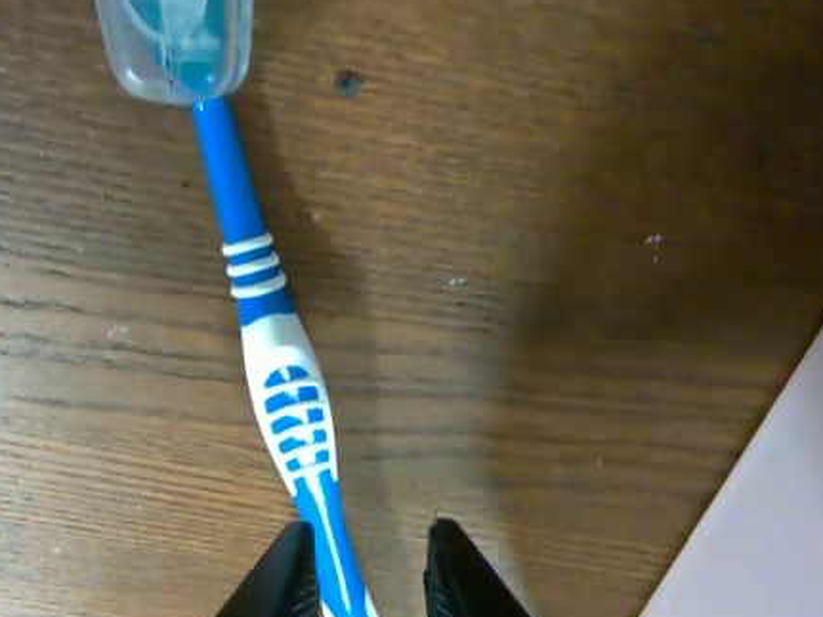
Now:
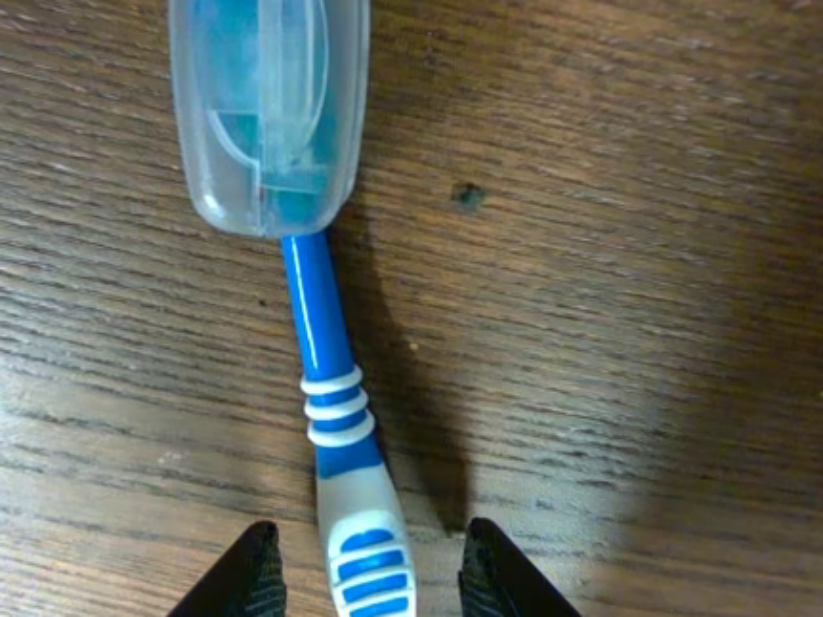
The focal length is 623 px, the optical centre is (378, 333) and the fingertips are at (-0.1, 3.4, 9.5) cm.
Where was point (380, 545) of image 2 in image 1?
[298, 381]
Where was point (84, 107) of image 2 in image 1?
[19, 15]
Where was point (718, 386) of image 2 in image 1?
[566, 238]
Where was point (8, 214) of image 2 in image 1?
out of view
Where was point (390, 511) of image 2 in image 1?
[304, 352]
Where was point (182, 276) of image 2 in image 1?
[116, 164]
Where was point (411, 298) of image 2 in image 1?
[310, 174]
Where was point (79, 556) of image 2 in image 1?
[45, 431]
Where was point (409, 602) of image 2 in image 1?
[328, 434]
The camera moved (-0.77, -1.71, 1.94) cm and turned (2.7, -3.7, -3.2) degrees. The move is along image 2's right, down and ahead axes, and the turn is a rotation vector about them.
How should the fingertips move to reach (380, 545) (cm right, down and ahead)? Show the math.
Match in image 1: (298, 381)
Lens distortion: small
Without the rotation = (298, 381) rotated by (-2.7, 3.7, 3.2) degrees = (335, 407)
Parallax in y = 407 - 545 = -138 px
Pixels from centre = 407 - 333 = 74 px
Depth = (focal length · move down - pixels from centre · move ahead) / parallax = (623 · (-1.71) - 74 · 1.94) / (-138) = (-1065.33 - 143.56) / (-138) = -1208.89 / (-138) = 8.8 cm
Right of the camera = (x - centre x) · depth / focal length = (380 - 378) · 8.8 / 623 = 0.0 cm
Down from the camera = (y - centre y) · depth / focal length = (545 - 333) · 8.8 / 623 = 3.0 cm
Offset = (right, down, depth) - fingertips = (0.0, 3.0, 8.8) - (-0.1, 3.4, 9.5) = (0.1, -0.4, -0.7) cm
Between the fingers? yes
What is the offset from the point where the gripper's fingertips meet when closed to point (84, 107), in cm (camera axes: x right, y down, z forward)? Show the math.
Match in image 1: (19, 15)
Lens distortion: small
Without the rotation = (19, 15) rotated by (-2.7, 3.7, 3.2) degrees = (94, 44)
Parallax in y = 44 - 107 = -63 px
Pixels from centre = 44 - 333 = -289 px
Depth = (focal length · move down - pixels from centre · move ahead) / parallax = (623 · (-1.71) - (-289) · 1.94) / (-63) = (-1065.33 - (-560.66)) / (-63) = -504.67 / (-63) = 8.0 cm
Right of the camera = (x - centre x) · depth / focal length = (84 - 378) · 8.0 / 623 = -3.8 cm
Down from the camera = (y - centre y) · depth / focal length = (107 - 333) · 8.0 / 623 = -2.9 cm
Offset = (right, down, depth) - fingertips = (-3.8, -2.9, 8.0) - (-0.1, 3.4, 9.5) = (-3.7, -6.3, -1.5) cm
Between the fingers? no
